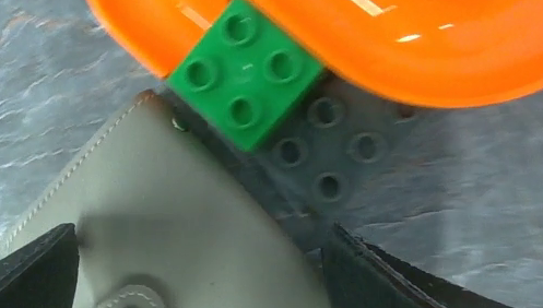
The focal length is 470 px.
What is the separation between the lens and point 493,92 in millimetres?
128

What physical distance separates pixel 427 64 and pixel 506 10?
0.023 metres

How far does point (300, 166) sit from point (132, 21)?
0.067 metres

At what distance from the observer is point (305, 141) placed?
148mm

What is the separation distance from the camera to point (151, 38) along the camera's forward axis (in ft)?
0.451

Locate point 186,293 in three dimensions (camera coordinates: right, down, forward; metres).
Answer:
(-0.027, 0.044, 0.144)

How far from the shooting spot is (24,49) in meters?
0.168

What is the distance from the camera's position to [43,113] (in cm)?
16.7

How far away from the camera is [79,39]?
0.166 meters

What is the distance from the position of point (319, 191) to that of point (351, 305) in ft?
0.125

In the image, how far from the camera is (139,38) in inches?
5.38

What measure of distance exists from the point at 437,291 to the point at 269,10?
0.264 ft

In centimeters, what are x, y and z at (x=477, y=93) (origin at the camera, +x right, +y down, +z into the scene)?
(5.1, -1.5, 12.8)

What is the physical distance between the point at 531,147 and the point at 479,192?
0.065 ft

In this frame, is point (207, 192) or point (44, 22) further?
point (44, 22)

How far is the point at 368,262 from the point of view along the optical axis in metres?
0.112

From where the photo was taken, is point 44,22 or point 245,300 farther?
point 44,22

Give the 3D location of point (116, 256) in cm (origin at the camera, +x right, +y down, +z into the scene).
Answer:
(-4.9, 3.3, 14.4)

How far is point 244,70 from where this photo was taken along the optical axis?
0.132m

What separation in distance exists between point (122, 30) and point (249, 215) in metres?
0.067
